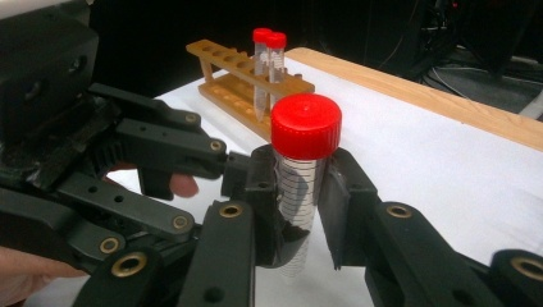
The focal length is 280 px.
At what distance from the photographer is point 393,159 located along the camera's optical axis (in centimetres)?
31.8

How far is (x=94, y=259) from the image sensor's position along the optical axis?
0.285 ft

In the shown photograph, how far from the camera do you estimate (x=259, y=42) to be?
0.30 meters

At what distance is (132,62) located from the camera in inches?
38.12

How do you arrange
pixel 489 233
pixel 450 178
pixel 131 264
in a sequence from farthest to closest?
pixel 450 178 > pixel 489 233 > pixel 131 264

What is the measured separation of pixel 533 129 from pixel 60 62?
492mm

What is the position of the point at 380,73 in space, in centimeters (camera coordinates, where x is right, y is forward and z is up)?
(20.4, 51.5, 14.8)

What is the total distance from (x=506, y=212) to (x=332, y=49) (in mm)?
1458

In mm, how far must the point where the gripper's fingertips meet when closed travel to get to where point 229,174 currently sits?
37

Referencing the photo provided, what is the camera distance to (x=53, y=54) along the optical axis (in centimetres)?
10.8

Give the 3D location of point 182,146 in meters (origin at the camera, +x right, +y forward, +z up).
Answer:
(-0.043, 0.134, 0.003)

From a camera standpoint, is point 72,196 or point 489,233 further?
point 489,233

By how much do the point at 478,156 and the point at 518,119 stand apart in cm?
13.6

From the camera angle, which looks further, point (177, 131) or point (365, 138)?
point (365, 138)

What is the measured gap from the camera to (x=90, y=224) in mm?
92

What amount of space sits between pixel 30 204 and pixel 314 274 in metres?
0.20

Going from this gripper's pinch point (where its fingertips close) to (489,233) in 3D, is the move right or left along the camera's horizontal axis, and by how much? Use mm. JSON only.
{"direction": "right", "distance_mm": 181}

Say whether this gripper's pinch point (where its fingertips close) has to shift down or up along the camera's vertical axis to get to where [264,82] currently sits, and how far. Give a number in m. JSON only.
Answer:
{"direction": "up", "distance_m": 0.086}

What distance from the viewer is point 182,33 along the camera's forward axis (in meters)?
1.08

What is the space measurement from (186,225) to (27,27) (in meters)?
0.10

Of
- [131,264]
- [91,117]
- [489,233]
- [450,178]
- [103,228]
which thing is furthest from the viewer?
[450,178]

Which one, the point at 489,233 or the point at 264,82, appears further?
the point at 264,82

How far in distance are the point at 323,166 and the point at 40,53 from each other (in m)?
0.11

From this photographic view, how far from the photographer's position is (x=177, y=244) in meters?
0.10

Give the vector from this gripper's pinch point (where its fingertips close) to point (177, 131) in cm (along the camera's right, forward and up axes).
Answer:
(-5.6, 2.8, 1.8)

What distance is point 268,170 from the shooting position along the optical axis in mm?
75

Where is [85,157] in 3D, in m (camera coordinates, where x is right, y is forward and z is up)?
(-0.080, 0.119, -0.002)
